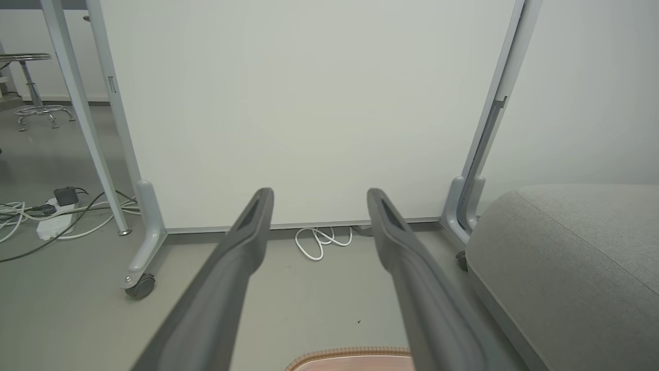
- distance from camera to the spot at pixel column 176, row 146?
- Somewhere near 64.3 cm.
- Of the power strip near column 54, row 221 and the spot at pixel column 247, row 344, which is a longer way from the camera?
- My answer is the power strip near column 54, row 221.
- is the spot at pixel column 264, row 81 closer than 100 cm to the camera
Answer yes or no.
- Yes.
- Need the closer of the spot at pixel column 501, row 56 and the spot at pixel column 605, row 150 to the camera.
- Closer: the spot at pixel column 501, row 56
